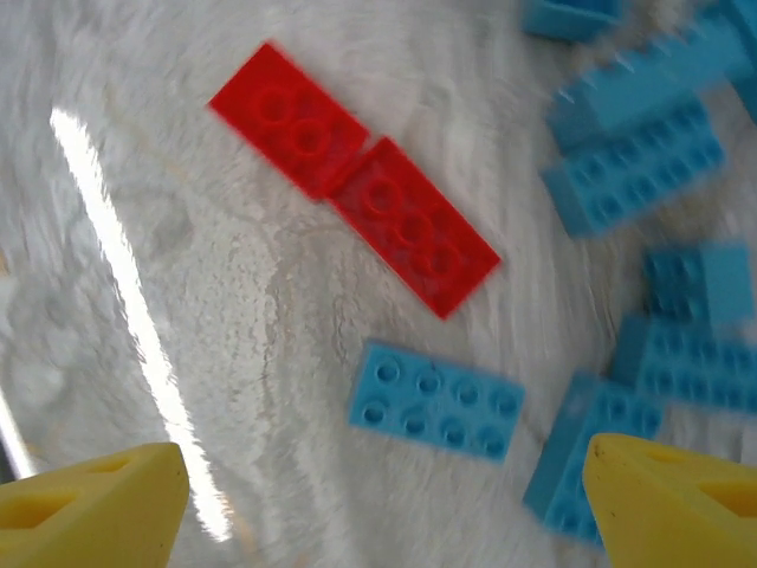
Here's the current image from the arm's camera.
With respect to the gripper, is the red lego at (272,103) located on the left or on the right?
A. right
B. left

B

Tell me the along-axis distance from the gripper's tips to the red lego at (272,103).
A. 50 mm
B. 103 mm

B

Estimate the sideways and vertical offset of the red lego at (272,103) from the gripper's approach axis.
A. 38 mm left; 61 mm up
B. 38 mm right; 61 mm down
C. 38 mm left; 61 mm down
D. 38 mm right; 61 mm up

A

